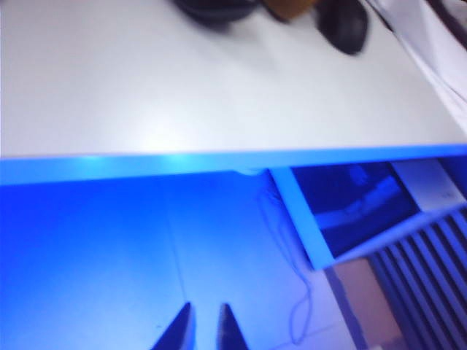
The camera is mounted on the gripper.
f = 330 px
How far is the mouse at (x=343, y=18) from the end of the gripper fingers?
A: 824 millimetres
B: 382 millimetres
B
